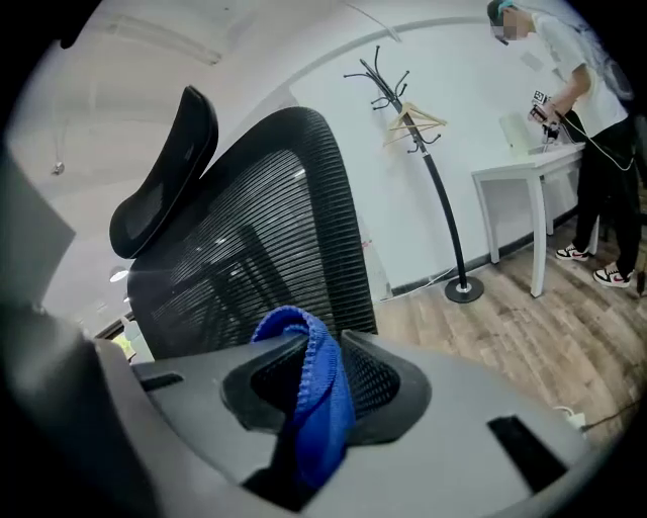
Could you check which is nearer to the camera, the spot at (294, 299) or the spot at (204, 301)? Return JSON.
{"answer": "spot at (294, 299)"}

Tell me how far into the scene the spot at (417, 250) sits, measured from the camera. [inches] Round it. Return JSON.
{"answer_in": 44}

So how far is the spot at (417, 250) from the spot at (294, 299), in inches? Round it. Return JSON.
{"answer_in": 49}

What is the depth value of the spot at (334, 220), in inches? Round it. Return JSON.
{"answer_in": 5}

